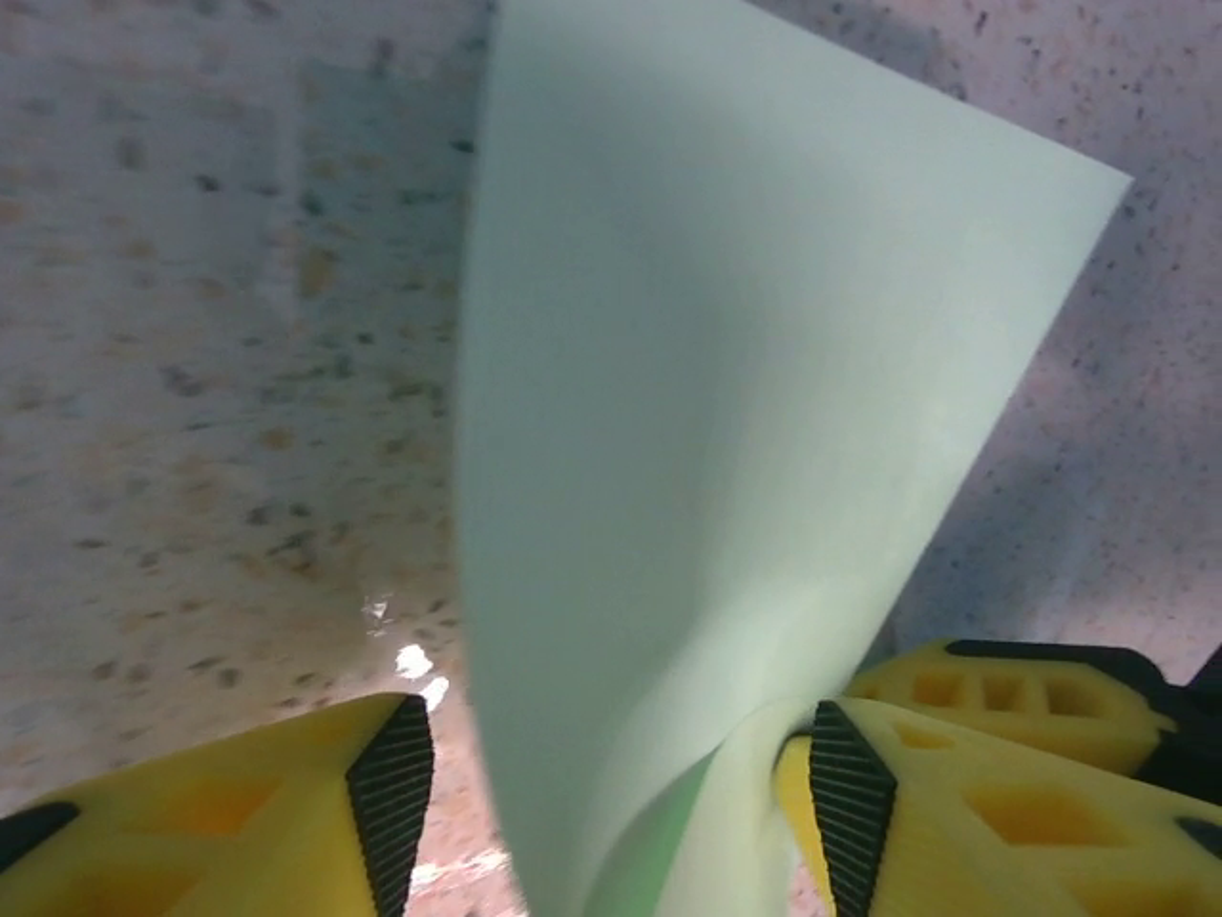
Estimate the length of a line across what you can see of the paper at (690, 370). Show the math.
Real span ~ 13.3 cm
Edges: (496, 802), (836, 48)
Apparent span = sqrt((836 - 496)**2 + (802 - 48)**2) = 827 px
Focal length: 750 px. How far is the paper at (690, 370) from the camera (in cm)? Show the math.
Depth = focal length * real span / apparent span = 750 * 13.3 / 827 = 12.1 cm
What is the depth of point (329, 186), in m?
0.082
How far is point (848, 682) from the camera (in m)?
0.159
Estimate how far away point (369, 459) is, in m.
0.094
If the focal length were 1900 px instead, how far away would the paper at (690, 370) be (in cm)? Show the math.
Depth = focal length * real span / apparent span = 1900 * 13.3 / 827 = 30.6 cm
